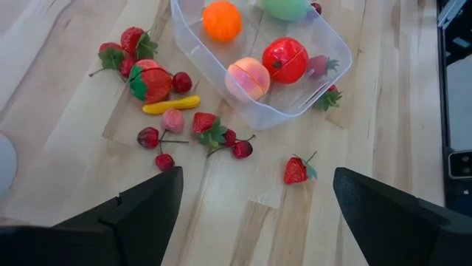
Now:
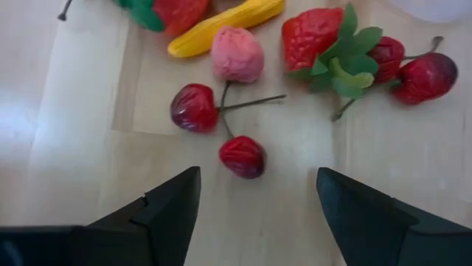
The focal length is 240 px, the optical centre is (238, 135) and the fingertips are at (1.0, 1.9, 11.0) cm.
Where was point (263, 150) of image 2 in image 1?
[174, 161]
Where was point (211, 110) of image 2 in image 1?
[156, 140]
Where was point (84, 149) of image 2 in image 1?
[82, 143]
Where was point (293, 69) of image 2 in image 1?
[194, 133]
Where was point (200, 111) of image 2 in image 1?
[151, 140]
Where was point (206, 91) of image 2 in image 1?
[156, 132]
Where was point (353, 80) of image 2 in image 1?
[212, 143]
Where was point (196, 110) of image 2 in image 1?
[149, 139]
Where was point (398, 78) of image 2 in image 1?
[234, 147]
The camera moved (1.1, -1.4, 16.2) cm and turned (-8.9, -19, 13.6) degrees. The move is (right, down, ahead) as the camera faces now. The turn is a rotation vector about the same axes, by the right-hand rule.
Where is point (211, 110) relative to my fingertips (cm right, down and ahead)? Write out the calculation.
Same point in image 1: (156, 140)
Lens distortion: small
Without the rotation = (156, 140) rotated by (8.9, 19, -13.6) degrees = (237, 112)
Disparity in x = 237 - 211 = 26 px
Pixels from centre = 237 - 238 = -1 px
Depth = (focal length * move right - pixels from centre * move ahead) / disparity = (240 * 1.1 - (-1) * 16.2) / 26 = (264 - (-16.2)) / 26 = 280.2 / 26 = 10.8 cm
Right of the camera = (x - centre x) * depth / focal length = (211 - 238) * 10.8 / 240 = -1.2 cm
Down from the camera = (y - centre y) * depth / focal length = (110 - 135) * 10.8 / 240 = -1.1 cm
From the fingertips = (right, down, depth) - fingertips = (-1.2, -1.1, 10.8) - (1.0, 1.9, 11.0) = (-2.2, -3.0, -0.2) cm
Would the fingertips close on that exact spot? no
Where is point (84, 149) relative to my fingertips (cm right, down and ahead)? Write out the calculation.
Same point in image 1: (82, 143)
Lens distortion: small
Without the rotation = (82, 143) rotated by (8.9, 19, -13.6) degrees = (179, 130)
Disparity in x = 179 - 84 = 95 px
Pixels from centre = 179 - 238 = -59 px
Depth = (focal length * move right - pixels from centre * move ahead) / disparity = (240 * 1.1 - (-59) * 16.2) / 95 = (264 - (-955.8)) / 95 = 1219.8 / 95 = 12.8 cm
Right of the camera = (x - centre x) * depth / focal length = (84 - 238) * 12.8 / 240 = -8.2 cm
Down from the camera = (y - centre y) * depth / focal length = (149 - 135) * 12.8 / 240 = 0.7 cm
From the fingertips = (right, down, depth) - fingertips = (-8.2, 0.7, 12.8) - (1.0, 1.9, 11.0) = (-9.2, -1.2, 1.8) cm
Would the fingertips close on that exact spot? no
